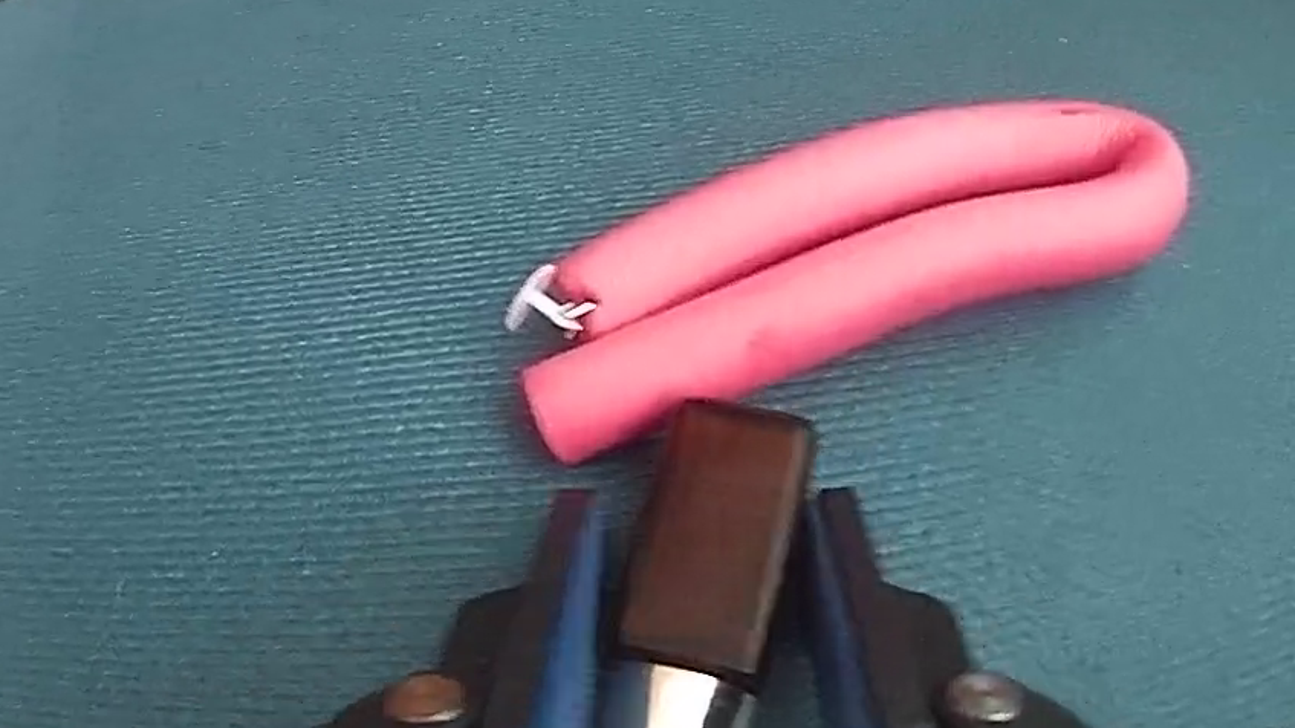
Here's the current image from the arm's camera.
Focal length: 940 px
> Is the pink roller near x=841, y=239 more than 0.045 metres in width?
no
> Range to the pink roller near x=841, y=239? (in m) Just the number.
0.14
